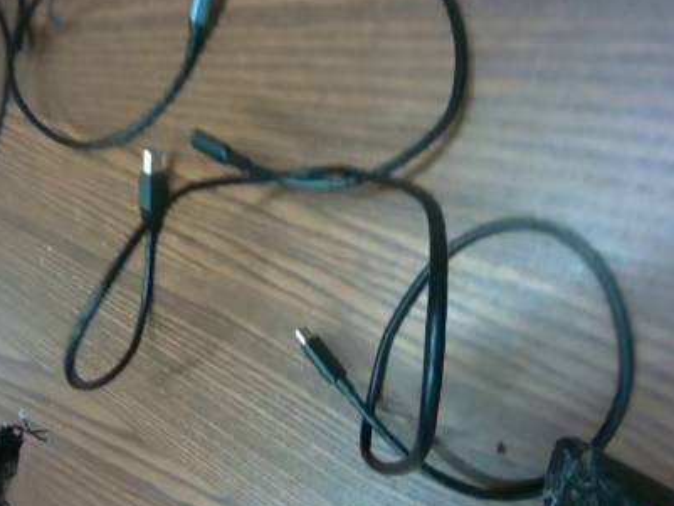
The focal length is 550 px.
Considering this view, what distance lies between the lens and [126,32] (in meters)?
0.33

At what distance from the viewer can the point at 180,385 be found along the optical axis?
30.3cm

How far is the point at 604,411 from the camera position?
21.7 centimetres

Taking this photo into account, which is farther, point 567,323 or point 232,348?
point 232,348

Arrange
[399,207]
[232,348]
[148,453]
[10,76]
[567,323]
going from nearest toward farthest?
[567,323]
[399,207]
[232,348]
[148,453]
[10,76]

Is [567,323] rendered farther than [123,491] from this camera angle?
No

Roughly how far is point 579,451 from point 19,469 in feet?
1.30

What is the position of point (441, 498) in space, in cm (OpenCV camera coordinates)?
(4.5, 10.7, 24.1)

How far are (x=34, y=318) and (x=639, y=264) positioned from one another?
1.171 feet

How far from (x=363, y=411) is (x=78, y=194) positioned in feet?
0.77

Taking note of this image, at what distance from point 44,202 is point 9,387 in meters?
0.14

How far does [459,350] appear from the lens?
240mm

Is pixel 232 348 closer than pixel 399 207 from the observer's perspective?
No

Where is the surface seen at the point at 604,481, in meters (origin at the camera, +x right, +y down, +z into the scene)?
(0.038, 0.033, 0.082)

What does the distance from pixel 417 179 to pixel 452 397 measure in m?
0.10

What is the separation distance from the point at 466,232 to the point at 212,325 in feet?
0.47

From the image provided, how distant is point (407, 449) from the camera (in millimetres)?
247

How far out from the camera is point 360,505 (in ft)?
0.84

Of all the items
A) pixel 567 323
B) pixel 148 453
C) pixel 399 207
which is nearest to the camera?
pixel 567 323

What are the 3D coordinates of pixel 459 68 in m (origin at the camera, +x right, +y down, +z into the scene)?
(0.053, -0.080, 0.245)

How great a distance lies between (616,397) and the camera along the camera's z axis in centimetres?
21.5

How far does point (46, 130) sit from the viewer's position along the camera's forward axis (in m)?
0.36

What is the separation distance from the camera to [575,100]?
0.743ft
